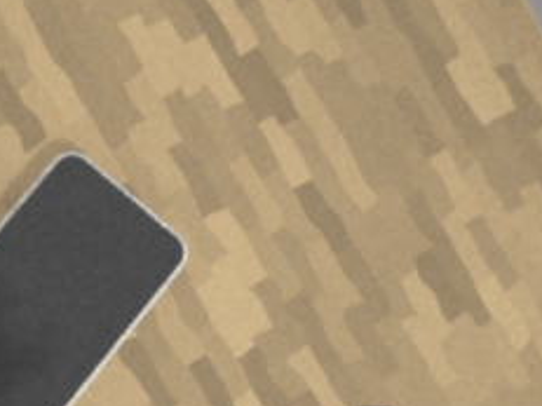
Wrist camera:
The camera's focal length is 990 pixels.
- Is the separation between the phone at column 19, row 334 and the camera under 21 in? Return a boolean.
- True
- How far into the scene is the surface at column 34, row 221, counting from the camera, in inches?
- Approximately 15.7 in.
- Distance of the surface at column 446, row 111 from the lens, in inches?
- Around 18.5 in.
- How much distance lies between the phone at column 19, row 334 and the surface at column 329, row 252, point to point, in inches?
- approx 5.6 in
